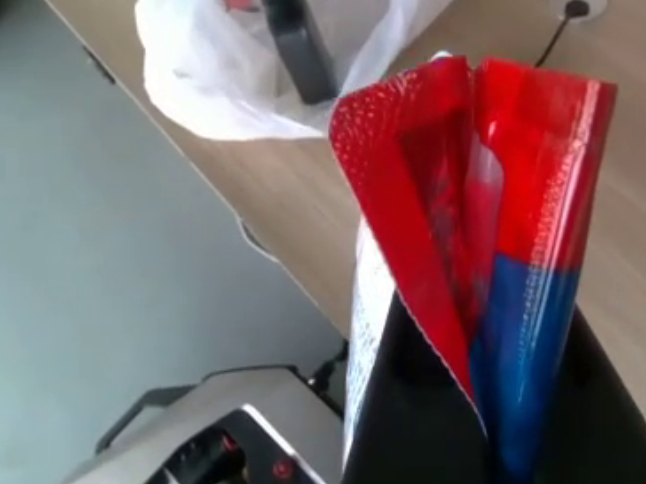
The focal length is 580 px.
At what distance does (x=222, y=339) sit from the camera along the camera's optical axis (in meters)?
1.328

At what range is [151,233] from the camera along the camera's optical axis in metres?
1.490

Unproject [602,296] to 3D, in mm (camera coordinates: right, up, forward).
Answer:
(224, -44, 436)

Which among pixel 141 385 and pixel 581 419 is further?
pixel 141 385

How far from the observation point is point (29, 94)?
5.858 feet

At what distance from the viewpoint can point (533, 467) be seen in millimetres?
65

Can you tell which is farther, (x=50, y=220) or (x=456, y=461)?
(x=50, y=220)

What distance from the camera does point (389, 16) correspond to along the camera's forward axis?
1.751 feet

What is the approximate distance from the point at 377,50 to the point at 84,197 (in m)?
1.248

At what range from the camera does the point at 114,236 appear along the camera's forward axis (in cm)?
151.7

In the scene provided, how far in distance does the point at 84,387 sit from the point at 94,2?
92.8cm

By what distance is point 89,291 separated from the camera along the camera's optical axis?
147.4cm

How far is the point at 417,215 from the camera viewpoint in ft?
0.234

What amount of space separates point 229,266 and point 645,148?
1.052 m

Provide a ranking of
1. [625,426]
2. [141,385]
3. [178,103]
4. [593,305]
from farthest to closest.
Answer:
1. [141,385]
2. [178,103]
3. [593,305]
4. [625,426]

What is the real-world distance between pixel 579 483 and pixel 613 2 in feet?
1.998

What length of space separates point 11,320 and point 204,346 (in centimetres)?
50.1

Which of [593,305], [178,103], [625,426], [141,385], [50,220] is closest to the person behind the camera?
[625,426]

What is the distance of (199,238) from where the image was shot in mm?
1448

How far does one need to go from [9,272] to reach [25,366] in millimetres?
257

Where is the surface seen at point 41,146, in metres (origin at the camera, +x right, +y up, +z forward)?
(-0.746, 0.259, 1.692)

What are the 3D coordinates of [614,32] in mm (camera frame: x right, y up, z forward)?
(285, 206, 528)
